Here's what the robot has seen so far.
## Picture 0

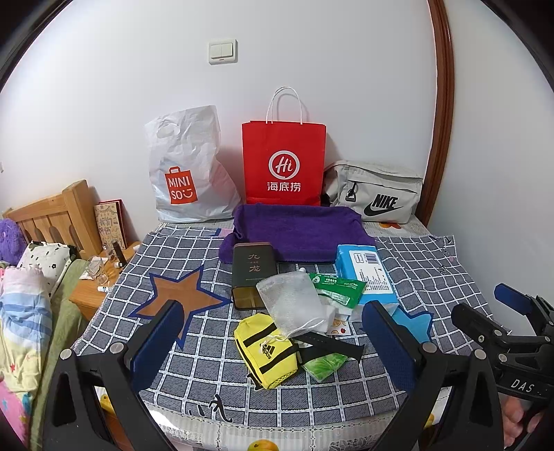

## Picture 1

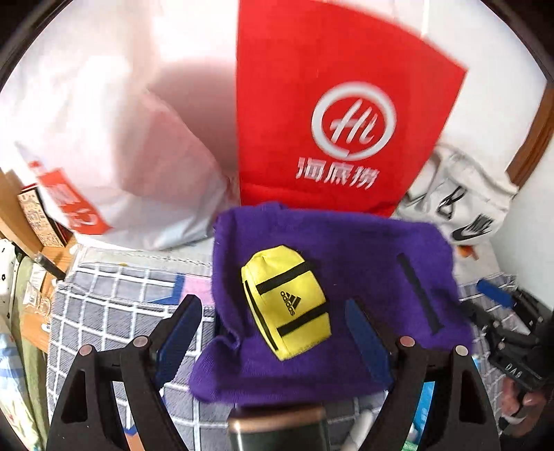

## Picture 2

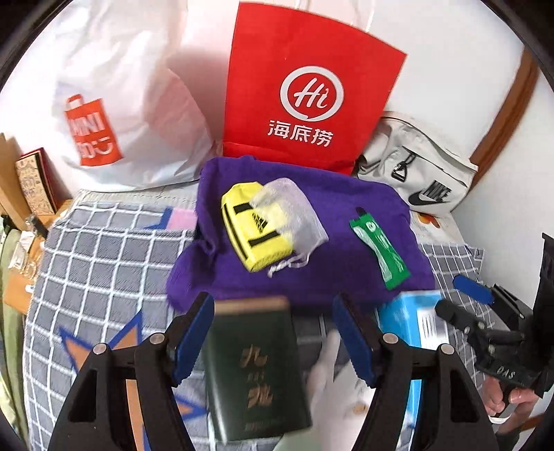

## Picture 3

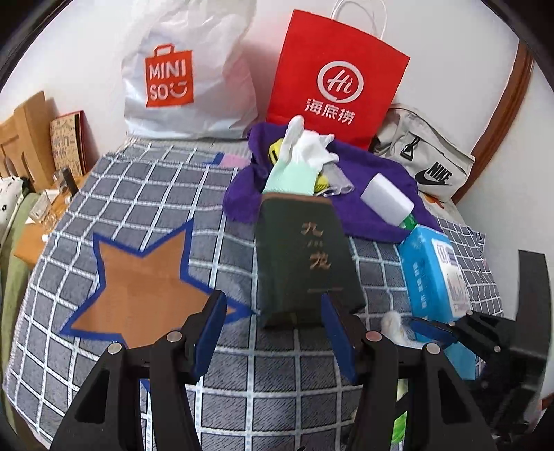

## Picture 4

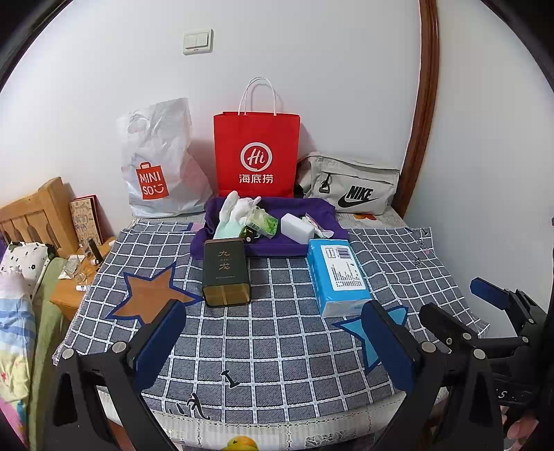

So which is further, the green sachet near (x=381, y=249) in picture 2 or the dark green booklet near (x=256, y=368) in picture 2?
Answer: the green sachet
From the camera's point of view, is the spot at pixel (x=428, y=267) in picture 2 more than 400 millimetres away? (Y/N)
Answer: N
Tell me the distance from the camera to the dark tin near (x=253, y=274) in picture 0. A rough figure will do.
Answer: approx. 349 millimetres
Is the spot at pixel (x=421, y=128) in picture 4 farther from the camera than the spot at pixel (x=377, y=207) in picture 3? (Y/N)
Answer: Y
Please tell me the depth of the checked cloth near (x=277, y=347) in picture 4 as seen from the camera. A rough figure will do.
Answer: approx. 307 millimetres
